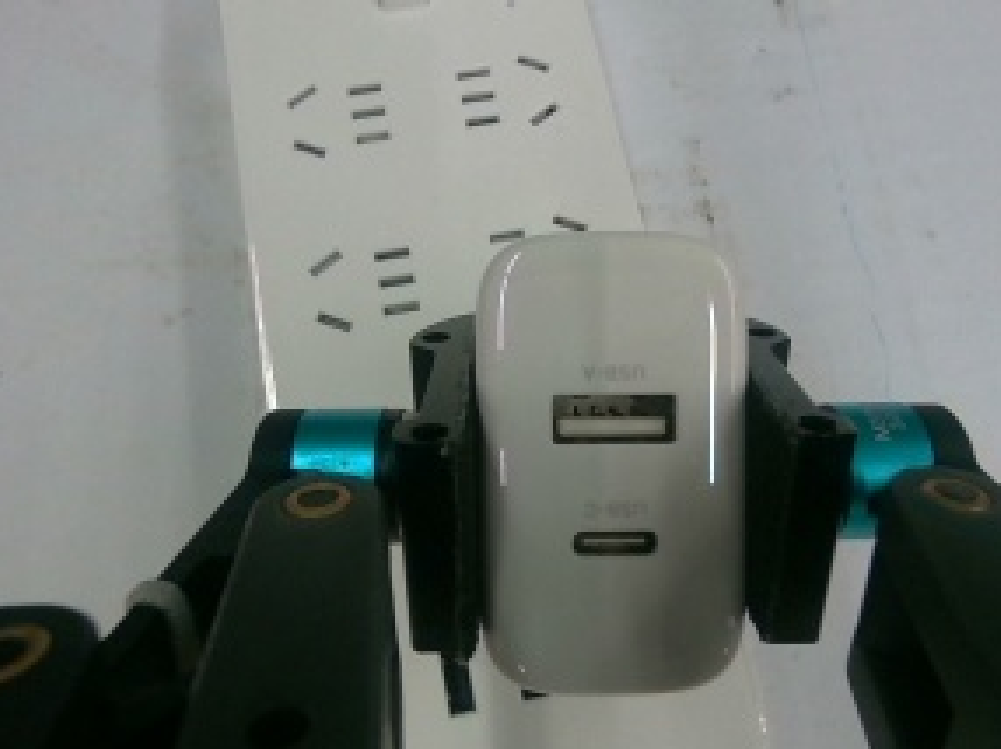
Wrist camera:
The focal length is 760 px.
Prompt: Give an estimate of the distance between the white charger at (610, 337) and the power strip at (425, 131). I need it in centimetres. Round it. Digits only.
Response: 10

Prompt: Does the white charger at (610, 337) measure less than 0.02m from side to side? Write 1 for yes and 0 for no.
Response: 0

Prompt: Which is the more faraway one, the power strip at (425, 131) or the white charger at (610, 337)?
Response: power strip

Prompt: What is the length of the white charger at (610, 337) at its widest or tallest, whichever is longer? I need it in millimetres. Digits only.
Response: 59

